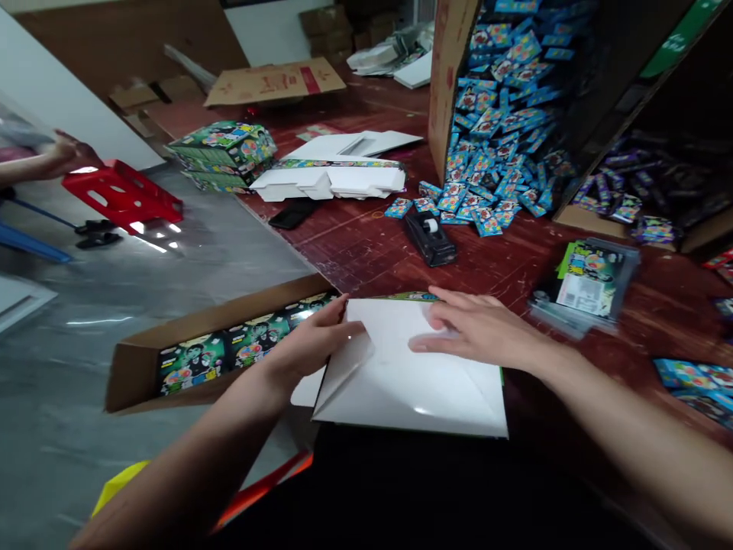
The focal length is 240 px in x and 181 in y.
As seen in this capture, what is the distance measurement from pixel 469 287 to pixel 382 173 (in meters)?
0.421

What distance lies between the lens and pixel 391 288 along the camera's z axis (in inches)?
18.76

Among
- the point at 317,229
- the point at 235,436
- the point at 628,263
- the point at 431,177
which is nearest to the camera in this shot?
the point at 235,436

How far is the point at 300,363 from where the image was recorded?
261 mm

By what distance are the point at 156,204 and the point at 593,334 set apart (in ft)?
7.931

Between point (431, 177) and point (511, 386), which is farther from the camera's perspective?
point (431, 177)

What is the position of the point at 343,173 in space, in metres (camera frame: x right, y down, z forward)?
(-0.058, -0.343, 0.615)

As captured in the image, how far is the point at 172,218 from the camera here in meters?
1.837

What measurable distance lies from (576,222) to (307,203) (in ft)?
2.204

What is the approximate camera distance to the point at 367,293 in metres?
0.476

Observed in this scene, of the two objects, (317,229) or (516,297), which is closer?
(516,297)

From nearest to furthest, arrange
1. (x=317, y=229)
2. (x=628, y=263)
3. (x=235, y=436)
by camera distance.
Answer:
(x=235, y=436) → (x=628, y=263) → (x=317, y=229)

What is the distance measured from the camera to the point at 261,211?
693 mm

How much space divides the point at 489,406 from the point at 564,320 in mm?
245

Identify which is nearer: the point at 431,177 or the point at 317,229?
the point at 317,229

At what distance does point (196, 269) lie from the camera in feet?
5.094

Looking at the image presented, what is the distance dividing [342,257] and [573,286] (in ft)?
1.447

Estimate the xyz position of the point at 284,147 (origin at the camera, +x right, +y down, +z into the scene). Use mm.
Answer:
(-323, -672, 972)

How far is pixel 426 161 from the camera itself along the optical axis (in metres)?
0.784

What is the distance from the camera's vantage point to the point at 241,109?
128.1 cm

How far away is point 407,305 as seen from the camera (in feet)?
1.114

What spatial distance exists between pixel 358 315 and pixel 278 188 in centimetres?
53.1

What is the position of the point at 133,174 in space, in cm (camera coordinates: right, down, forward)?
(-167.5, -96.4, 182.7)
